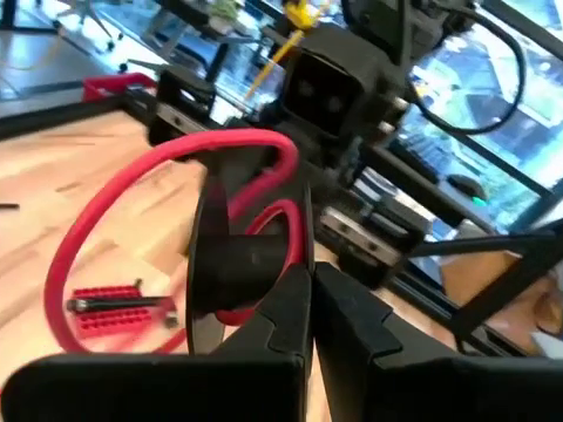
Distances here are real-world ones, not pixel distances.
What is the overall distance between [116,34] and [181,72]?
3.560 meters

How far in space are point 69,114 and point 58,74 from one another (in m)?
2.290

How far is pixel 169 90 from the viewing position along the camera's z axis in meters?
0.229

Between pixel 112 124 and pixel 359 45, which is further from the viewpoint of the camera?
pixel 112 124

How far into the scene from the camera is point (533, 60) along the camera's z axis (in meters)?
2.876

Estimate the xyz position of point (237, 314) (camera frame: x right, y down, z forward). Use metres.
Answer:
(-0.015, 0.034, 0.124)

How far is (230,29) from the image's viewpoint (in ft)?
6.099

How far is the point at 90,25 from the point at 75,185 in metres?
3.394

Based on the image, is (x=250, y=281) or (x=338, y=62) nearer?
(x=250, y=281)

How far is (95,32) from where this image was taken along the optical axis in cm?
312.7

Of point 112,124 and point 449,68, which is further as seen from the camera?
point 449,68

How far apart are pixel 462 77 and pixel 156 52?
2.375 metres

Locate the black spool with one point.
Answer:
(229, 252)

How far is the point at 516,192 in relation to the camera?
10.486 feet

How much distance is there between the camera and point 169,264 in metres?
0.450

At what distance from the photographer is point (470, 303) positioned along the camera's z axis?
0.663 m

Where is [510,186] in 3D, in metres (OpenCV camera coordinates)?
(1.896, -0.198, 3.200)

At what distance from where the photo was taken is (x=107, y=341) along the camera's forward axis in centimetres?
33.5
